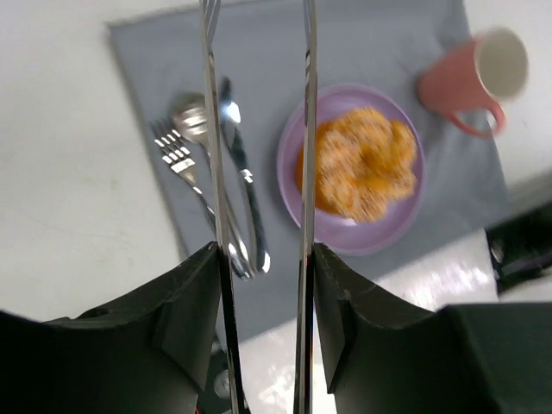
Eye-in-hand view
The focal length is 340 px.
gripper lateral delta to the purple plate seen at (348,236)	9.2 centimeters right
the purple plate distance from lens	41.4 centimeters
